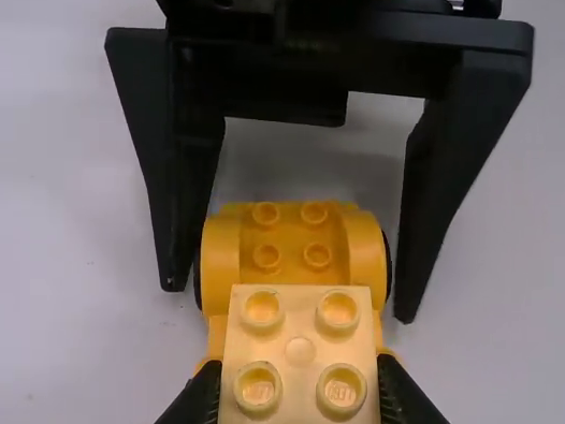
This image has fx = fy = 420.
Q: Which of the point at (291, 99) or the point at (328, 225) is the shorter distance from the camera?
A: the point at (328, 225)
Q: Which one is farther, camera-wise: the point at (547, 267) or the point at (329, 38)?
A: the point at (547, 267)
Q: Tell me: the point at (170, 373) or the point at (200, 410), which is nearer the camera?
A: the point at (200, 410)
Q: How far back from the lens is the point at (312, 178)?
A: approximately 18.2 cm
